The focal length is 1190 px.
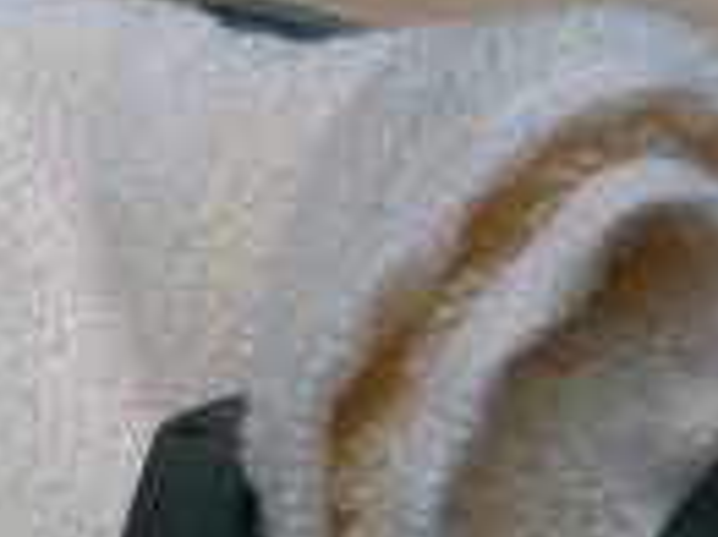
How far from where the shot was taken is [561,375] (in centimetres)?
8.4

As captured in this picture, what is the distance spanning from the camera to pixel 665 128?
8.3 cm

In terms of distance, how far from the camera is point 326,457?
0.079 metres

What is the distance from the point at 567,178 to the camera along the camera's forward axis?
0.081 m

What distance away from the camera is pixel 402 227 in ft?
0.262

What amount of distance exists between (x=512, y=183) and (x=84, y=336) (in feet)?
0.216

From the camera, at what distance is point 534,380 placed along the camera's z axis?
8.3 cm

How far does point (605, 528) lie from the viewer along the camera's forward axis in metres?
0.083

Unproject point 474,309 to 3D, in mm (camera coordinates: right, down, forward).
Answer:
(7, 3, 78)

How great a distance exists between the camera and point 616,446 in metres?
0.083

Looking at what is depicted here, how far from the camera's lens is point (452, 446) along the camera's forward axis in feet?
0.245

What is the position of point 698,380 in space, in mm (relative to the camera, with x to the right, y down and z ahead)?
(24, 8, 85)

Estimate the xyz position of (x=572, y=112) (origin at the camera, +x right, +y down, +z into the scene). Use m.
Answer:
(0.014, -0.010, 0.081)
